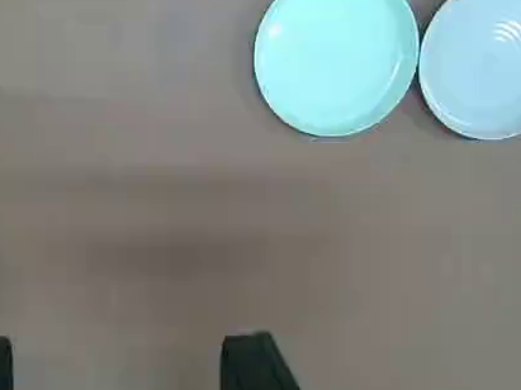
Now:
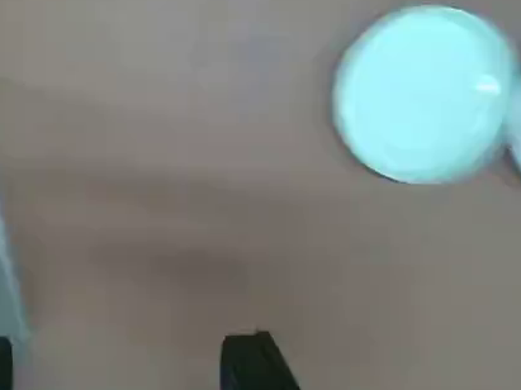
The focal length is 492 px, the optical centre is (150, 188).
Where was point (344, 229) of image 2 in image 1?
[278, 189]
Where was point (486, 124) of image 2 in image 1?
[397, 75]
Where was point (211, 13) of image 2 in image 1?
out of view
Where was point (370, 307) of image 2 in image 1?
[311, 260]
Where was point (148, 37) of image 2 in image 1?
[69, 21]
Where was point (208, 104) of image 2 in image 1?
[134, 81]
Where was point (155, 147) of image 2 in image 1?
[88, 128]
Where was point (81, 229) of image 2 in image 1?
[26, 216]
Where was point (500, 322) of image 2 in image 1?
[431, 260]
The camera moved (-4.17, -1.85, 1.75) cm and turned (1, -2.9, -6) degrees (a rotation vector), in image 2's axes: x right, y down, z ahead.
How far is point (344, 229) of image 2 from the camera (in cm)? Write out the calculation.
Same point in image 1: (278, 189)
Lens distortion: small
Corrected for the turn = (278, 189) rotated by (-1, 2.9, 6) degrees = (304, 213)
Parallax in x = 304 - 344 = -40 px
Pixels from centre = 304 - 150 = 154 px
Depth = (focal length × move right - pixels from centre × move ahead) / parallax = (492 × (-4.17) - 154 × 1.75) / (-40) = (-2051.64 - 269.5) / (-40) = -2321.14 / (-40) = 58.0 cm
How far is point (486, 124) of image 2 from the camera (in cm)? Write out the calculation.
Same point in image 1: (397, 75)
Lens distortion: small
Corrected for the turn = (397, 75) rotated by (-1, 2.9, 6) degrees = (438, 109)
Parallax in x = 438 - 486 = -48 px
Pixels from centre = 438 - 150 = 288 px
Depth = (focal length × move right - pixels from centre × move ahead) / parallax = (492 × (-4.17) - 288 × 1.75) / (-48) = (-2051.64 - 504) / (-48) = -2555.64 / (-48) = 53.2 cm
